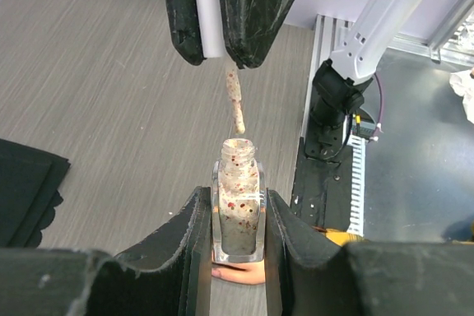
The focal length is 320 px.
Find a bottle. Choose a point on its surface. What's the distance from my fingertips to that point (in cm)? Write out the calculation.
Where the fingertips would meet: at (237, 194), depth ≈ 14.9 cm
Bottle: at (238, 188), depth ≈ 11.5 cm
Ahead = object depth - fingertip depth = 11.5 - 14.9 = -3.4 cm
Right of the fingertips ≈ 0.1 cm
Down from the fingertips ≈ -0.6 cm
Straight-line distance = sqrt(ahead^2 + right^2 + down^2) = sqrt((-3.4)^2 + 0.1^2 + (-0.6)^2) = 3.5 cm
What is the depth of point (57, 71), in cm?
62.9
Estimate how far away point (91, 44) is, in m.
0.672
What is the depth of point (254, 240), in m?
0.120
